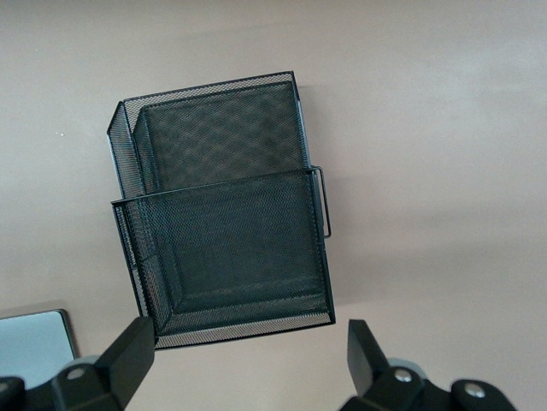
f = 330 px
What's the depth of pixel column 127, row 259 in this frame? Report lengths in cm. Close to 42.4 cm.
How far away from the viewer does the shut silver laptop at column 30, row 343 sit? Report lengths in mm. 585 mm, roughly.
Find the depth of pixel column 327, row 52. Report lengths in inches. Looks like 20.2 in.
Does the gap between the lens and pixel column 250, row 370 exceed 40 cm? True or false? True.
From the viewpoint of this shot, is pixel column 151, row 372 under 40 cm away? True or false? False.
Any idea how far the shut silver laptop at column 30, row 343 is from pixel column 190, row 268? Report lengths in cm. It's about 33.3 cm.
